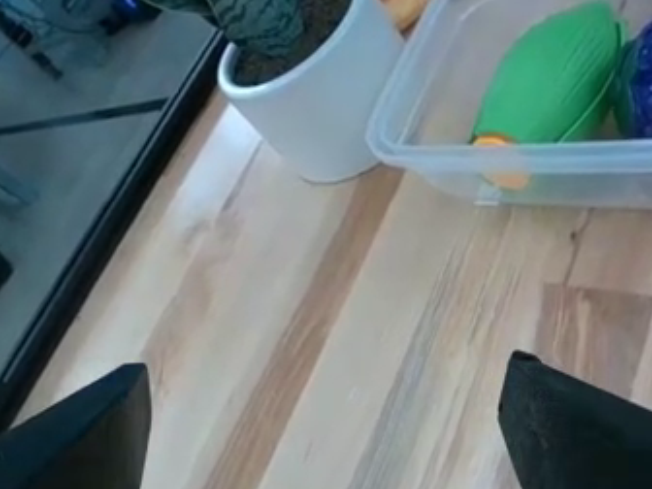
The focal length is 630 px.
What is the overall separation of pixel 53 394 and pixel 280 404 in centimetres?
19.6

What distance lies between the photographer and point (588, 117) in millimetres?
264

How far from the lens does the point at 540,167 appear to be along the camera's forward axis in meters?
0.232

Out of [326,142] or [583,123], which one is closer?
[583,123]

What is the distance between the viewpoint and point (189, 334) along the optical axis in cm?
36.3

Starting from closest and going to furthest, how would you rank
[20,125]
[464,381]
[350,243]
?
1. [464,381]
2. [350,243]
3. [20,125]

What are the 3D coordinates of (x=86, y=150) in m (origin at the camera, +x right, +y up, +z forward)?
(-1.149, 0.450, 2.931)

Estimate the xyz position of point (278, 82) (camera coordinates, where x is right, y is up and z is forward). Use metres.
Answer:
(-0.024, 0.079, 0.311)

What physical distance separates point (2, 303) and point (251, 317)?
2.546m

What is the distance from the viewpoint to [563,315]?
0.816 ft

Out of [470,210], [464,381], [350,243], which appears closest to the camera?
[464,381]

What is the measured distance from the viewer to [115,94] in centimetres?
312.9

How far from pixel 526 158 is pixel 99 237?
13.17 inches

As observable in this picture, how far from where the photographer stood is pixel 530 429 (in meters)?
0.097

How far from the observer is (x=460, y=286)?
0.281 metres

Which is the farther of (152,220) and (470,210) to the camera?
(152,220)

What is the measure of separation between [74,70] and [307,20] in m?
3.795

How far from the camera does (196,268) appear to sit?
395 millimetres

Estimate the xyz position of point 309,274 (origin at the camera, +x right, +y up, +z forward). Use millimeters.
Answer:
(-10, -16, 337)

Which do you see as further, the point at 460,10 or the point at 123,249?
the point at 123,249

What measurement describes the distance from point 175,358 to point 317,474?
0.130 meters

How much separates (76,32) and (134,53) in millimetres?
507

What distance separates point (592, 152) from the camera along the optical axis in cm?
21.7
